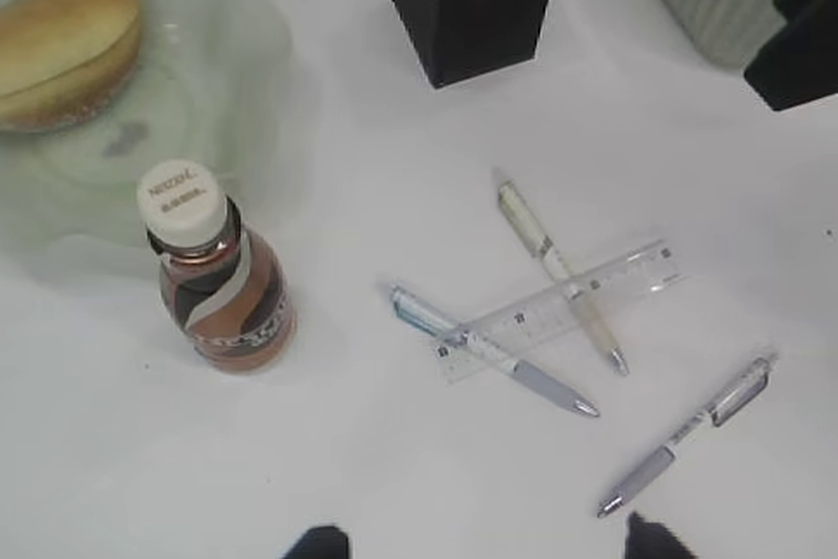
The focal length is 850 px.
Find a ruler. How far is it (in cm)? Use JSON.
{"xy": [641, 272], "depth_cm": 51.9}
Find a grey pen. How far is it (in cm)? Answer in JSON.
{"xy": [426, 319], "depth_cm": 49.6}
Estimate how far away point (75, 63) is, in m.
0.463
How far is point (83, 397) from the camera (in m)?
0.467
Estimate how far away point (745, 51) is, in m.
0.541
